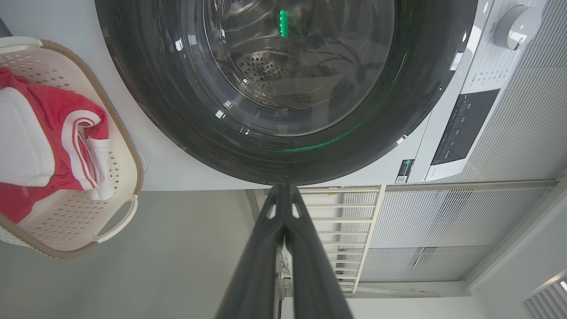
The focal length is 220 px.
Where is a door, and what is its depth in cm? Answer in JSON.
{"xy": [177, 133], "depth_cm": 36.4}
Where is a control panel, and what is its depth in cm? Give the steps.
Pixel: (465, 126)
Opposite edges: (444, 162), (480, 91)
Size in the image = √((480 − 444)² + (162 − 91)²) = 80 px
Real size ≈ 15.2 cm
Depth = focal length × real size / size in the image = 220 × 15.2 / 80 = 41.8 cm
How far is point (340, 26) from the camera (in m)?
0.309
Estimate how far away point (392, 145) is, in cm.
35.3
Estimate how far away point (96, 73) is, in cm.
35.5
